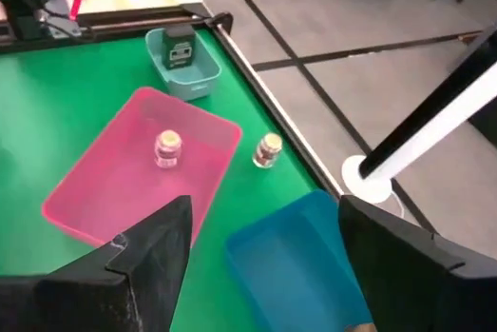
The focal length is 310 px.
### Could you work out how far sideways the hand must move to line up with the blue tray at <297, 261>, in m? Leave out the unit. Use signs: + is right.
0.073

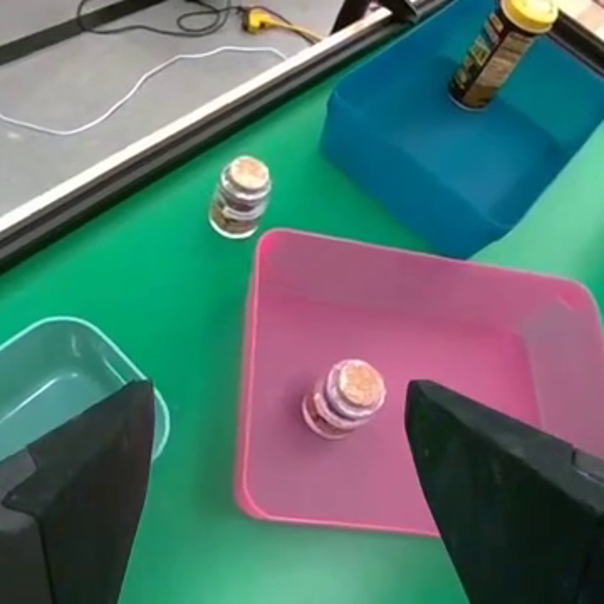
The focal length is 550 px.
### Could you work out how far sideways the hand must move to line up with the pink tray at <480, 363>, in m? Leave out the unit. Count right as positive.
0.185

